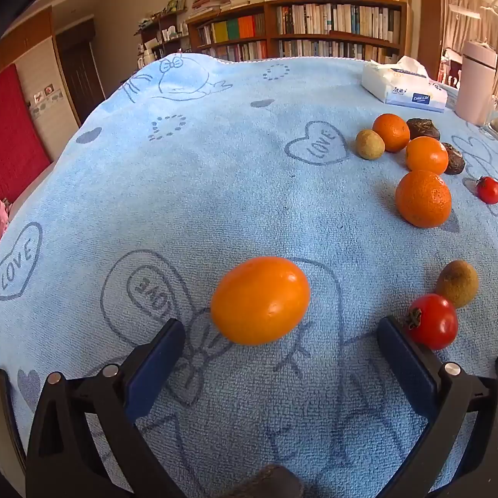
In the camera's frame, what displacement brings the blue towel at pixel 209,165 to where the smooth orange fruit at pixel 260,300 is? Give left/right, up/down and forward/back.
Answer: right 54 millimetres, then down 94 millimetres, then back 100 millimetres
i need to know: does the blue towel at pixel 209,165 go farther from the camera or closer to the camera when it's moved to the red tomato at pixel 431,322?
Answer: closer
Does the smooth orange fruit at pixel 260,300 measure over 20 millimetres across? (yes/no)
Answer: yes
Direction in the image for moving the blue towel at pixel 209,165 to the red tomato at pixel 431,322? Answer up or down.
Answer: down
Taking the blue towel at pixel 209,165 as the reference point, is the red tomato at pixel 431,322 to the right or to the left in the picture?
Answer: right
